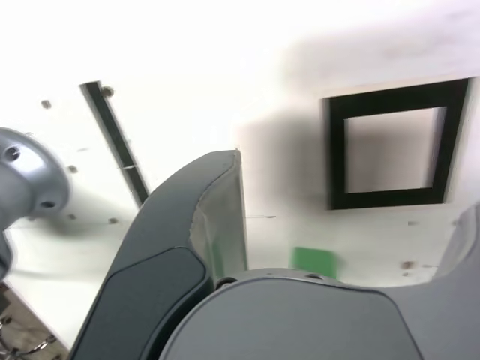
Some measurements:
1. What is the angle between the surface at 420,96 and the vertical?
~89°
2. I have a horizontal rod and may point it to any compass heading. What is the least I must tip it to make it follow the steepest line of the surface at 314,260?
~78°
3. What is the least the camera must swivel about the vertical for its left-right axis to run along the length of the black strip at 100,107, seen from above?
~77°
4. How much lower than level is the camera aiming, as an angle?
~55°
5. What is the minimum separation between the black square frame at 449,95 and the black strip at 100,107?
~0.172 m
